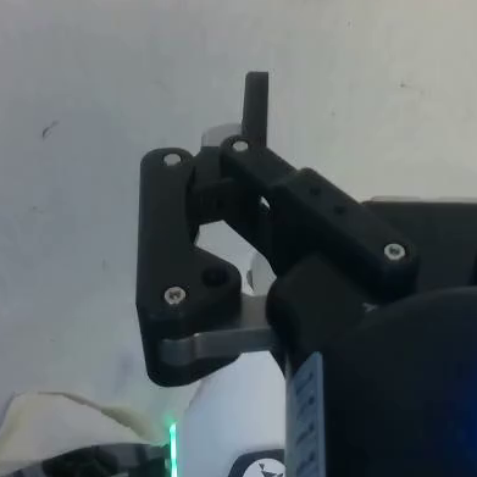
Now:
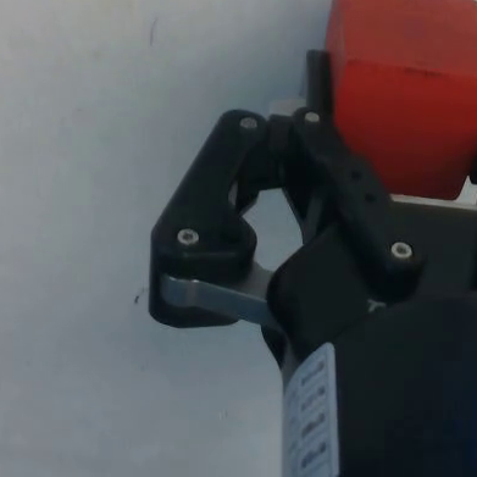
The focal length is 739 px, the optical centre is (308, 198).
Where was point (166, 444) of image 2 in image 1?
[37, 295]
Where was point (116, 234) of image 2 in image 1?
[40, 61]
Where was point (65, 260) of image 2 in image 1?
out of view
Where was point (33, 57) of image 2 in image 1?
out of view
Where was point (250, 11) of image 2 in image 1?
out of view
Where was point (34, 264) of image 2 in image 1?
out of view
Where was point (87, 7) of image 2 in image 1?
out of view
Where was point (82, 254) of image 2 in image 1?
[2, 77]
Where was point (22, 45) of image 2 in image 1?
out of view
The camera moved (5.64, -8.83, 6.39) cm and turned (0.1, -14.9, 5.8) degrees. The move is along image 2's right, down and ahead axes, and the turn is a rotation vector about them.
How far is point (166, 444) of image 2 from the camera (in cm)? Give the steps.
In image 1: (37, 295)
Lens distortion: small
With the camera's turn undone = (37, 295) rotated by (-0.1, 14.9, -5.8) degrees = (250, 307)
Disparity in y = 307 - 444 = -137 px
Pixels from centre = 307 - 198 = 109 px
Depth = (focal length · move down - pixels from centre · move ahead) / disparity = (739 · (-8.83) - 109 · 6.39) / (-137) = (-6525.37 - 696.51) / (-137) = -7221.88 / (-137) = 52.7 cm
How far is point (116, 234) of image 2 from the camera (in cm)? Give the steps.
In image 1: (40, 61)
Lens distortion: small
With the camera's turn undone = (40, 61) rotated by (-0.1, 14.9, -5.8) degrees = (231, 87)
Disparity in y = 87 - 234 = -147 px
Pixels from centre = 87 - 198 = -111 px
Depth = (focal length · move down - pixels from centre · move ahead) / disparity = (739 · (-8.83) - (-111) · 6.39) / (-147) = (-6525.37 - (-709.29)) / (-147) = -5816.08 / (-147) = 39.6 cm
